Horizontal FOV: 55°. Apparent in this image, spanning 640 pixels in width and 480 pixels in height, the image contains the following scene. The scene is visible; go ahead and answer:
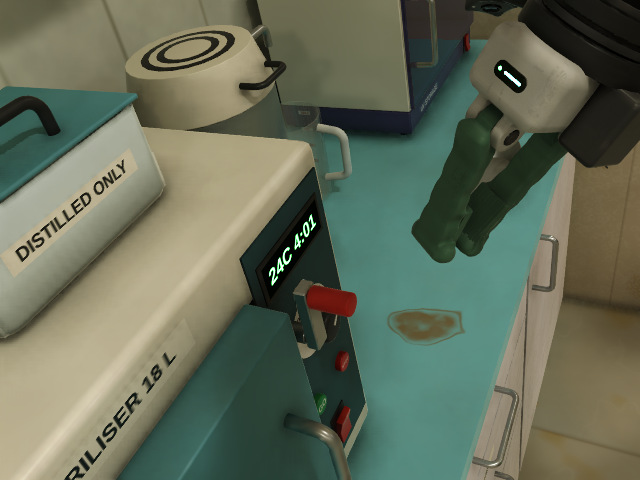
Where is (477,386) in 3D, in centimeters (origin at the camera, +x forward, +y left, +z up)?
(70.3, -18.2, -16.9)

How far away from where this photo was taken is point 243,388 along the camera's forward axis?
35.6 centimetres

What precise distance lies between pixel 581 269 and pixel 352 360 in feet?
4.785

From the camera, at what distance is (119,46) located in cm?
90.3

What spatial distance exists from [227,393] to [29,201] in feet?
0.507

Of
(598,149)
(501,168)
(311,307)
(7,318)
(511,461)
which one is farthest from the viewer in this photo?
(511,461)

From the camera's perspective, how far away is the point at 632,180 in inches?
62.78

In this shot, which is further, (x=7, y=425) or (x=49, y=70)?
(x=49, y=70)

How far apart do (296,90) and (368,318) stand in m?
0.565

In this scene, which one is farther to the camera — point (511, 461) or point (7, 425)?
point (511, 461)

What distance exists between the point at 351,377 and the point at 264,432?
22.7 cm

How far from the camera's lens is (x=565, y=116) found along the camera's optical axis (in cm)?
27.7

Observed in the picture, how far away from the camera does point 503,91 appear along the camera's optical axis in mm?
277

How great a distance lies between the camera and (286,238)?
44.2 centimetres

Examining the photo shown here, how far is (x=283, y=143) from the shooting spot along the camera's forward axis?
18.31 inches

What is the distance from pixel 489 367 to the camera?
72.0 cm

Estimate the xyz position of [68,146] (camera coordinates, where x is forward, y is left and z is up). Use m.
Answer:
(0.356, 0.147, 0.055)

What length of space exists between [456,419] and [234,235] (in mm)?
405

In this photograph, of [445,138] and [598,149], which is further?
[445,138]

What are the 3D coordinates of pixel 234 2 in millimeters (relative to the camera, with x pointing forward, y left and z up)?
(1131, 159, 441)

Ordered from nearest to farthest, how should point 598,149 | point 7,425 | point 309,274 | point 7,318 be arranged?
point 598,149 → point 7,425 → point 7,318 → point 309,274

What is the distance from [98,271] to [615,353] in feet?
5.614

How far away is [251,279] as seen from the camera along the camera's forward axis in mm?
411
